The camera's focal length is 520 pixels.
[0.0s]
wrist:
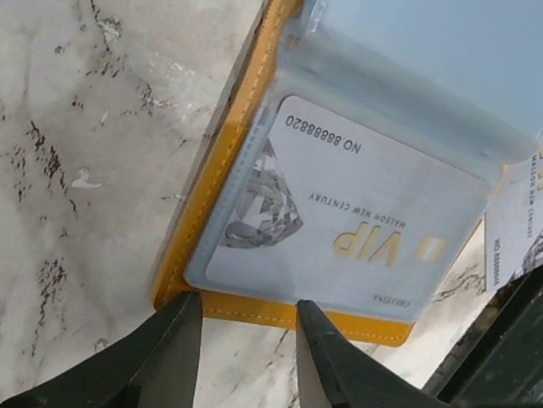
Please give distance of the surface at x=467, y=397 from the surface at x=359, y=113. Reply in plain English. Straight-line distance, the surface at x=467, y=397 to the surface at x=359, y=113: 7.3 inches.
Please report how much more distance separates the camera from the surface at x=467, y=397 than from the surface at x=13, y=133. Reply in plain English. How much farther the surface at x=467, y=397 is than the surface at x=13, y=133 from the camera: 5.5 inches.
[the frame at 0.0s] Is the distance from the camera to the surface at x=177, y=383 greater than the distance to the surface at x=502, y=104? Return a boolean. false
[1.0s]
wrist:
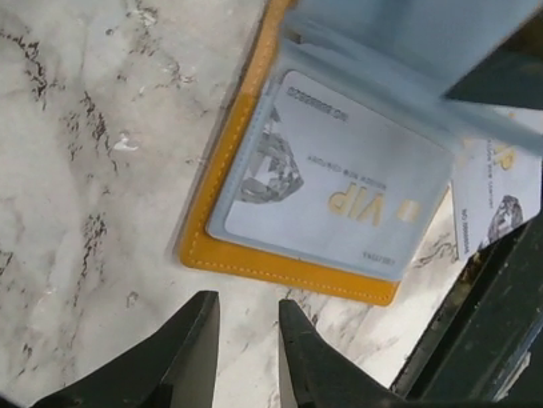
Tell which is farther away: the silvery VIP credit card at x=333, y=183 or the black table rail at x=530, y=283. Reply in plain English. Between the black table rail at x=530, y=283 and the silvery VIP credit card at x=333, y=183, the one that lies farther from the camera is the black table rail.
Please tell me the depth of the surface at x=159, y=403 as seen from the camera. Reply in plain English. From the lens, the surface at x=159, y=403 is about 3.0 inches away.
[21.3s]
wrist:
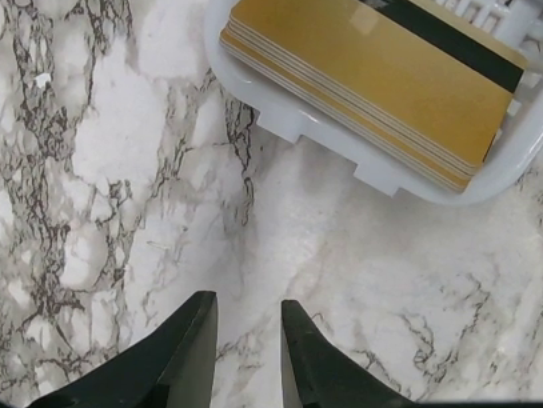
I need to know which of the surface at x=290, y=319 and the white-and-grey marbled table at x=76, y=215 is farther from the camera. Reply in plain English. Of the surface at x=290, y=319 and the white-and-grey marbled table at x=76, y=215, the more distant from the viewpoint is the white-and-grey marbled table at x=76, y=215.
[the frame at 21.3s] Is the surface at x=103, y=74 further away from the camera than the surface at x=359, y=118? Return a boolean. true
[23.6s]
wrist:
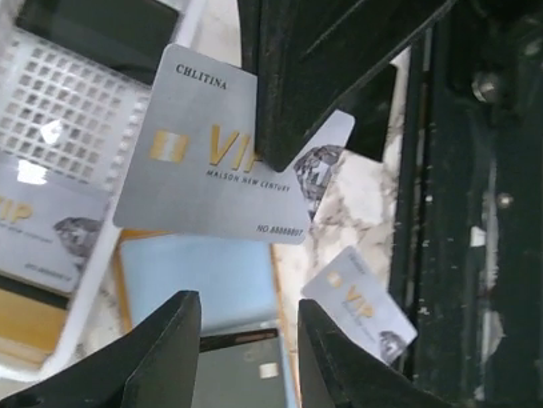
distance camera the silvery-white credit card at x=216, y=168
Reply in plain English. Relative to the camera, the silvery-white credit card at x=216, y=168 sits at a depth of 6.5 inches.
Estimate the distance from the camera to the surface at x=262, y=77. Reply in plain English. Relative to the camera, the surface at x=262, y=77 sits at a depth of 6.2 inches.
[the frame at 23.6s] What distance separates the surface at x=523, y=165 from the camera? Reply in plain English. The surface at x=523, y=165 lies at roughly 18.1 inches from the camera.
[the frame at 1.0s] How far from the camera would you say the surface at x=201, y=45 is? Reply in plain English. The surface at x=201, y=45 sits 6.1 inches from the camera.
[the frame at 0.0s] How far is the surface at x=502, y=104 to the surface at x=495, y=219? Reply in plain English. Straight-line distance, the surface at x=502, y=104 to the surface at x=495, y=219: 2.2 inches.
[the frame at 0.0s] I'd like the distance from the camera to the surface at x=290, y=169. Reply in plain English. In camera coordinates, the surface at x=290, y=169 has a depth of 5.4 inches.
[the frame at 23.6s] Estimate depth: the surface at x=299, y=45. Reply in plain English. Seen from the camera, the surface at x=299, y=45 lies at a depth of 6.1 inches.
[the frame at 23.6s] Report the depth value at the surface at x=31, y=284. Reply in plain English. The distance from the camera to the surface at x=31, y=284 is 11.1 inches.
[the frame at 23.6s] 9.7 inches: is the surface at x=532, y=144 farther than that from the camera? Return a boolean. true
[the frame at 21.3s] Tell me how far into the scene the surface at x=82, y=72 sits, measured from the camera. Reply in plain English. The surface at x=82, y=72 sits 8.9 inches from the camera.
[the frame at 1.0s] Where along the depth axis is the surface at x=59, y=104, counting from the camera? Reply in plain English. Relative to the camera, the surface at x=59, y=104 sits at a depth of 5.6 inches.
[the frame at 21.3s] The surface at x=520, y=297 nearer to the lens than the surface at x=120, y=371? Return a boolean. false
